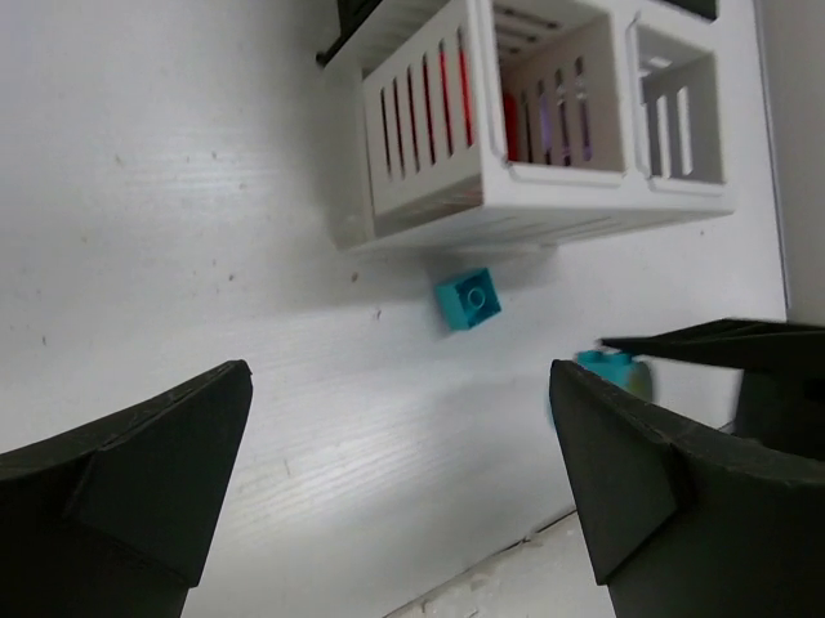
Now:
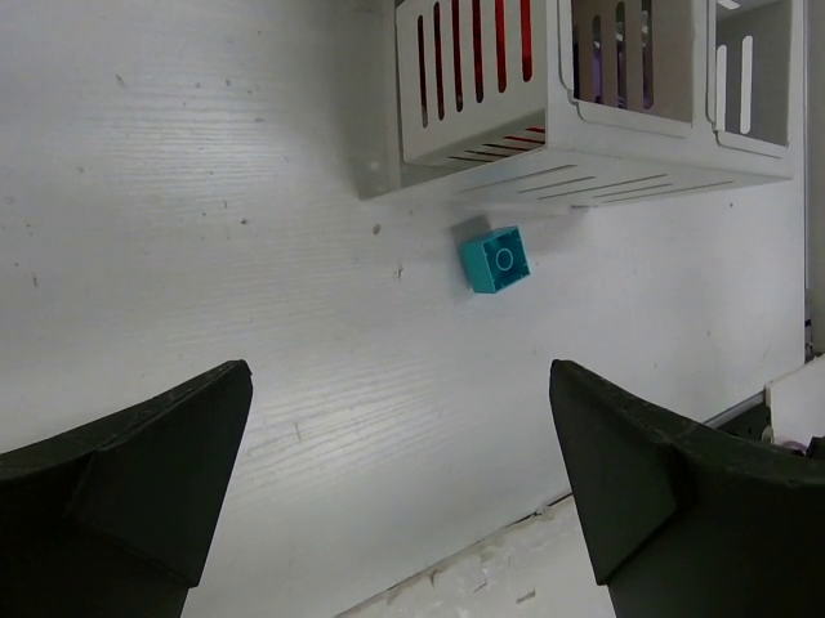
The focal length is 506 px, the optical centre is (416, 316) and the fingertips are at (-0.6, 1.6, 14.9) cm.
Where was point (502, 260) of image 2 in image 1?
[474, 299]
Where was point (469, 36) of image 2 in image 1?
[422, 107]
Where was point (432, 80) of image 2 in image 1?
[394, 145]
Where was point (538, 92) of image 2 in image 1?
[476, 158]
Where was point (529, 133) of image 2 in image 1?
[475, 190]
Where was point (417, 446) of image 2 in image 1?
[401, 478]
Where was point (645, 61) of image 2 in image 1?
[584, 117]
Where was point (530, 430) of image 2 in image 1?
[512, 458]
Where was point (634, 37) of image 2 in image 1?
[573, 99]
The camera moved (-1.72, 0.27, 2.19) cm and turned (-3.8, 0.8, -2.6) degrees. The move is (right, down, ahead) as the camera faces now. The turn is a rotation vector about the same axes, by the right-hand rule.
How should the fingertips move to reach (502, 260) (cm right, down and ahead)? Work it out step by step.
Same point in image 1: (474, 299)
Lens distortion: small
With the camera's turn undone = (474, 299) rotated by (3.8, -0.8, 2.6) degrees = (469, 268)
Parallax in x = 469 − 502 = -33 px
Pixels from centre = 469 − 416 = 53 px
Depth = (focal length × move right − pixels from centre × move ahead) / parallax = (506 × (-1.72) − 53 × 2.19) / (-33) = (-870.32 − 116.07) / (-33) = -986.39 / (-33) = 29.9 cm
Right of the camera = (x − centre x) × depth / focal length = (502 − 416) × 29.9 / 506 = 5.1 cm
Down from the camera = (y − centre y) × depth / focal length = (260 − 316) × 29.9 / 506 = -3.3 cm
Offset = (right, down, depth) − fingertips = (5.1, -3.3, 29.9) − (-0.6, 1.6, 14.9) = (5.7, -4.9, 15.0) cm
Would the fingertips close on that exact spot? no
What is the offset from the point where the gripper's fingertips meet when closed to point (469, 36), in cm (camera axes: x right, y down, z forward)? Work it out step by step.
Same point in image 1: (422, 107)
Lens distortion: small
With the camera's turn undone = (422, 107) rotated by (3.8, -0.8, 2.6) degrees = (426, 67)
Parallax in x = 426 − 469 = -43 px
Pixels from centre = 426 − 416 = 10 px
Depth = (focal length × move right − pixels from centre × move ahead) / parallax = (506 × (-1.72) − 10 × 2.19) / (-43) = (-870.32 − 21.9) / (-43) = -892.22 / (-43) = 20.7 cm
Right of the camera = (x − centre x) × depth / focal length = (469 − 416) × 20.7 / 506 = 2.2 cm
Down from the camera = (y − centre y) × depth / focal length = (36 − 316) × 20.7 / 506 = -11.5 cm
Offset = (right, down, depth) − fingertips = (2.2, -11.5, 20.7) − (-0.6, 1.6, 14.9) = (2.8, -13.1, 5.8) cm
Would the fingertips close on that exact spot? no
